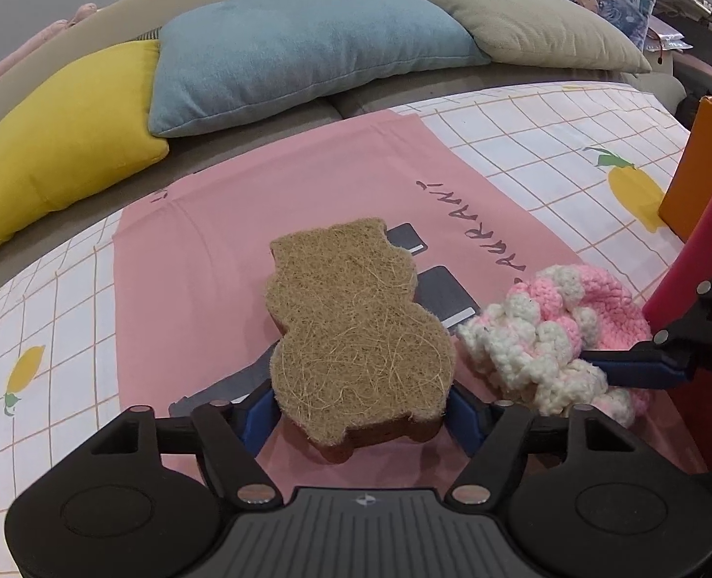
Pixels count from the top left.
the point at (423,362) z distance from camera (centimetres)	13
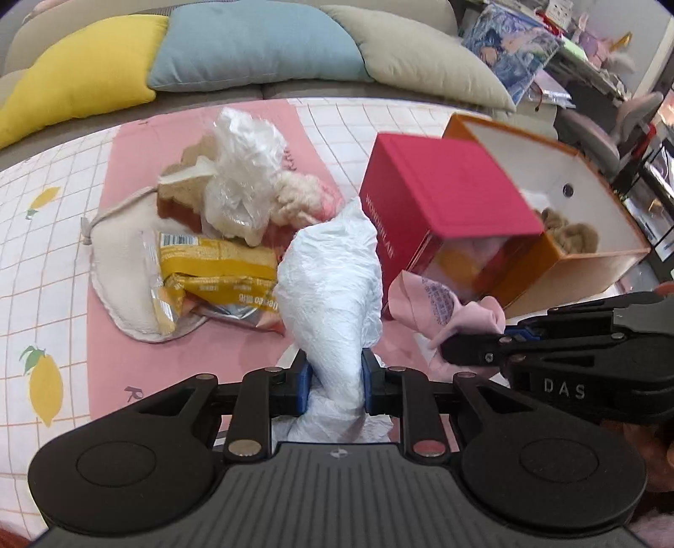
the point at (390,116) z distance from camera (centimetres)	50
